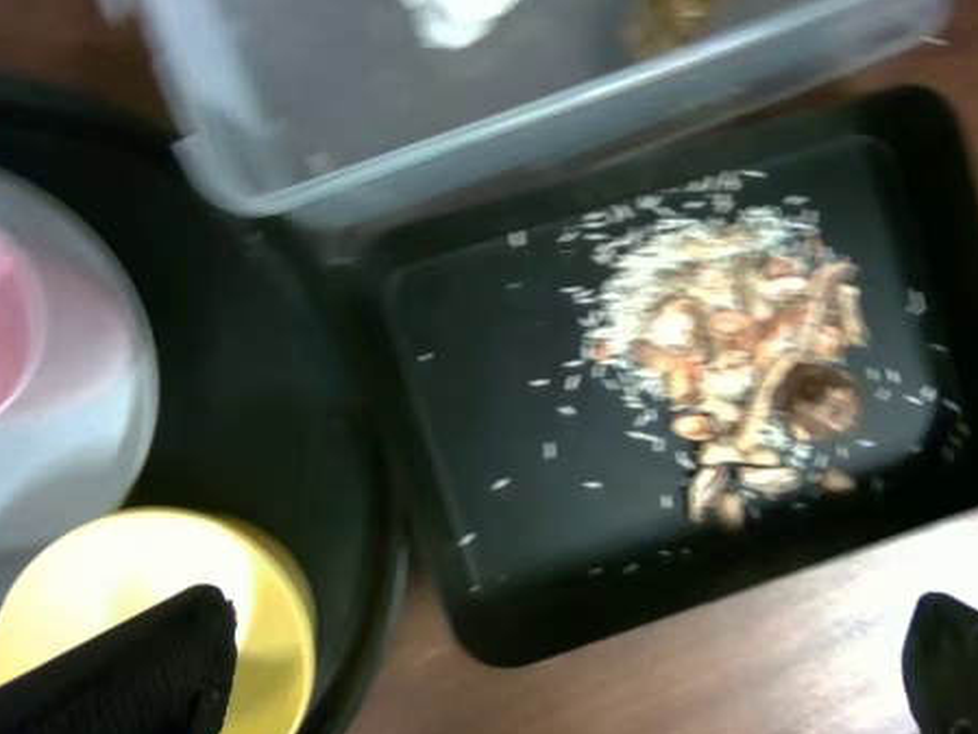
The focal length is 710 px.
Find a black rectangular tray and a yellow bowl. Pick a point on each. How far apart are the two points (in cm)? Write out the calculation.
Black rectangular tray: at (563, 558), depth ≈ 33.0 cm
Yellow bowl: at (142, 554), depth ≈ 27.2 cm
Offset across the image ≈ 16.4 cm
Depth offset = 33.0 - 27.2 = 5.8 cm
Total distance = sqrt(offset across the image^2 + depth offset^2) = sqrt(16.4^2 + 5.8^2) = 17.4 cm
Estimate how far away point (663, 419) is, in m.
0.33
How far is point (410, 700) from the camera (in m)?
0.33
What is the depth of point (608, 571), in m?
0.33
